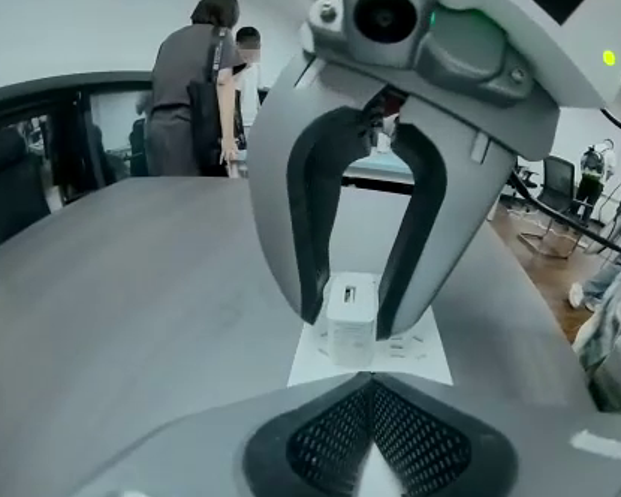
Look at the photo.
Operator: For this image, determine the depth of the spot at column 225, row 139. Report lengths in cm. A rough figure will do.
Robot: 94 cm.
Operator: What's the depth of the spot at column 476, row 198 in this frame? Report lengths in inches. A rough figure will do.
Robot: 3 in.
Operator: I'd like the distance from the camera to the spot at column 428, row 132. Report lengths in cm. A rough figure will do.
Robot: 8 cm.
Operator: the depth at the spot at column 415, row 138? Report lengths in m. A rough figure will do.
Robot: 0.09 m.
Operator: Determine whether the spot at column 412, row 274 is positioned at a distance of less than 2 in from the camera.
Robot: No.
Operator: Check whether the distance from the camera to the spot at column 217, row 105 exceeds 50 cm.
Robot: Yes.
